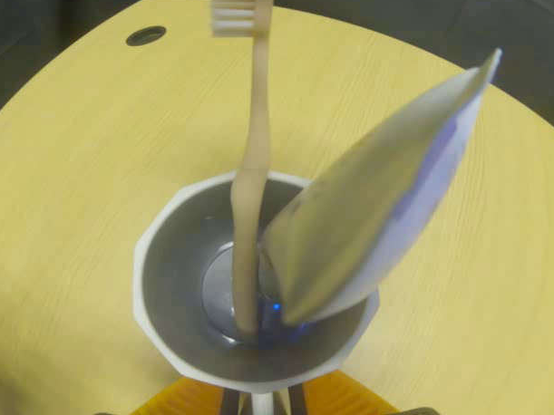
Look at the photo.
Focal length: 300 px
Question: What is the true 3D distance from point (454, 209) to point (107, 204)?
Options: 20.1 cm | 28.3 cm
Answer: 28.3 cm

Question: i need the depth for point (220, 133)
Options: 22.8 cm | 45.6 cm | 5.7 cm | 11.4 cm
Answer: 22.8 cm

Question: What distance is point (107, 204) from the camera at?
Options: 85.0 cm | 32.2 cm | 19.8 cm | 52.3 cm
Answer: 19.8 cm

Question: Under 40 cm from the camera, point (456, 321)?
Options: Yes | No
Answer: Yes

